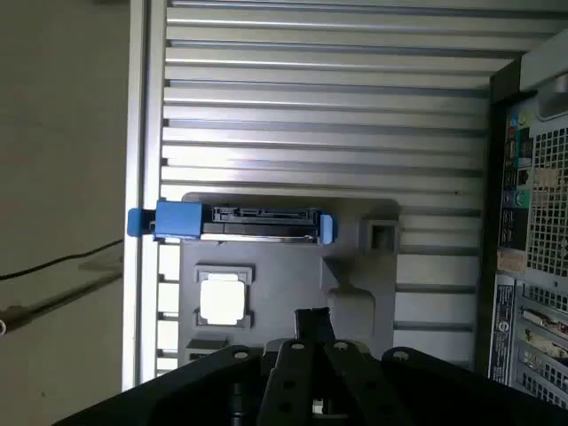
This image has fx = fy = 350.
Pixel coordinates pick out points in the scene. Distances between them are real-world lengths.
Input: Measure the straight-line distance from point (540,178) to point (53,14).
Output: Estimated: 1.475 meters.
Input: Measure the straight-line distance from point (303,169) to point (354,323).
Output: Estimated: 0.182 meters.
Input: Measure the straight-line distance from point (116,195) to point (364,42).
Output: Estimated: 1.054 meters.
Input: How far from the camera would you say point (303,169) is?
Output: It's about 0.352 meters away.
Input: Can you tell how far point (53,14) is from the camera?
Output: Looks like 1.161 meters.
Input: Depth of point (540,178) from the viewer?
Output: Depth: 0.280 meters.
